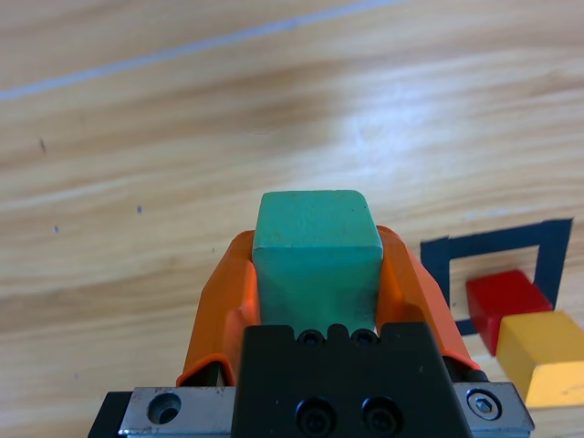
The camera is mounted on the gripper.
> Estimate the distance between the camera and the point at (519, 102). Use mm. Leave out the unit.
207
> Can you tell how far the point at (84, 321) is from the camera (mm)? Leave out the unit.
305
> So how far away from us is the point at (192, 254) in this picture (mm)? Leave out the unit.
267
> Which one is farther, camera-wise: the point at (57, 330) or the point at (53, 99)?
point at (57, 330)
> Report the depth value at the point at (51, 203). Use mm. Leave out the unit.
250
